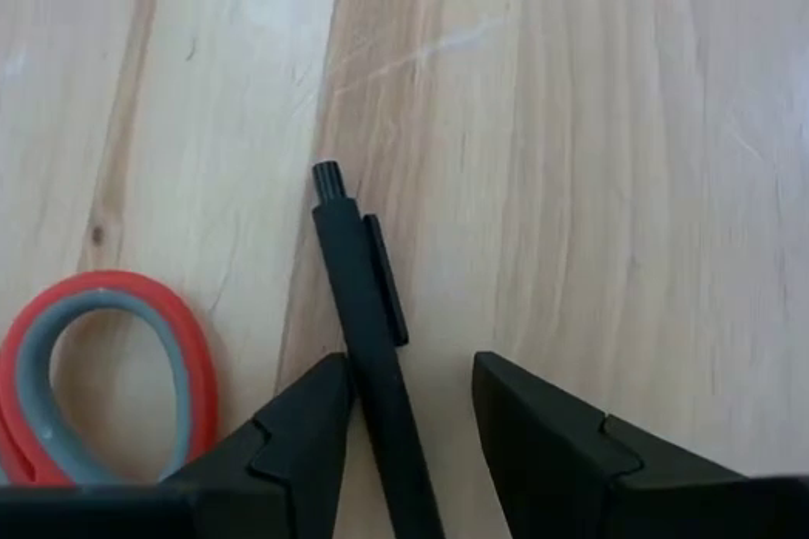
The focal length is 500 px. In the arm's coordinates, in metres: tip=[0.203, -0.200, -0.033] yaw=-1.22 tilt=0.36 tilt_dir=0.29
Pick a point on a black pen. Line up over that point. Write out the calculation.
Black pen: at (351, 241)
Spot straight below the gripper: (403, 371)
Gap right in the picture ≈ -0.012 m
Gap up in the picture ≈ 0.027 m
Picture right, in the arm's axes = (cos(yaw), sin(yaw)) = (cos(-1.22), sin(-1.22)) = (0.344, -0.939)
Picture up, in the arm's axes = (-sin(yaw), cos(yaw)) = (0.939, 0.344)
Move = gap right × picture right + gap up × picture up = -0.012 × (0.344, -0.939) + 0.027 × (0.939, 0.344) = (0.021, 0.021) m
Goal = tip + move = (0.203, -0.200) + (0.021, 0.021) = (0.224, -0.179) m
Length of the move = √(0.021² + 0.021²) = 0.030 m
Lined up before moving (within 0.02 m)? 0.030 ≥ 0.02, so no
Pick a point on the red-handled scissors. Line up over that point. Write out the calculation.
Red-handled scissors: at (33, 450)
Spot straight below the gripper: (403, 371)
Gap right in the picture ≈ -0.066 m
Gap up in the picture ≈ -0.010 m
Picture right, in the arm's axes = (cos(yaw), sin(yaw)) = (cos(-1.22), sin(-1.22)) = (0.344, -0.939)
Picture up, in the arm's axes = (-sin(yaw), cos(yaw)) = (0.939, 0.344)
Move = gap right × picture right + gap up × picture up = -0.066 × (0.344, -0.939) + (-0.010) × (0.939, 0.344) = (-0.032, 0.059) m
Goal = tip + move = (0.203, -0.200) + (-0.032, 0.059) = (0.171, -0.141) m
Length of the move = √((-0.032)² + 0.059²) = 0.067 m
Lined up before moving (within 0.02 m)? 0.067 ≥ 0.02, so no
